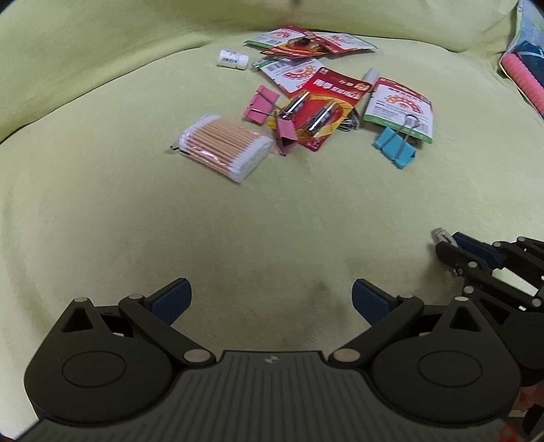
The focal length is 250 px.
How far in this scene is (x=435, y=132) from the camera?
247 millimetres

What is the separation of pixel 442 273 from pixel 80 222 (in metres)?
0.312

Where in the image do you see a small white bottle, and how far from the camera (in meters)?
(232, 58), 0.312 meters

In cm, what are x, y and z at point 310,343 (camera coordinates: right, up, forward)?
(2.1, -6.9, 15.0)

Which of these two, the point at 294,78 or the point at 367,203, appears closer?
the point at 367,203

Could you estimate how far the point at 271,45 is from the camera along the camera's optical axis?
33.2cm

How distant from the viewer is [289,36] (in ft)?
1.141

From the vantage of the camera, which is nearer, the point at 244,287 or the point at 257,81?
the point at 244,287

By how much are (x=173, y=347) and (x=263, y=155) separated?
0.592 ft

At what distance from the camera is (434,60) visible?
37.2 cm

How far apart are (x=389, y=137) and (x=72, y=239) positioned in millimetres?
306

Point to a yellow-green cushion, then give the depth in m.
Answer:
(101,221), 0.184 m

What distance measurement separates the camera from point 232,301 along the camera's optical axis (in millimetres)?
161

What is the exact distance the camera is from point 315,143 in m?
0.229

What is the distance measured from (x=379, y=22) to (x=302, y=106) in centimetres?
37.9

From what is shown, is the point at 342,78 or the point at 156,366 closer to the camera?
the point at 156,366

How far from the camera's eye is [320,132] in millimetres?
235

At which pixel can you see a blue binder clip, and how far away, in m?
[394, 146], 0.214 m

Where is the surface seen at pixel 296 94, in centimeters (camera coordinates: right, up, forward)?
(2.3, 16.2, 27.1)

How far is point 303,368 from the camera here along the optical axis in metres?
0.058

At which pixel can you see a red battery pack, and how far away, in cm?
(323, 108), 23.3 cm
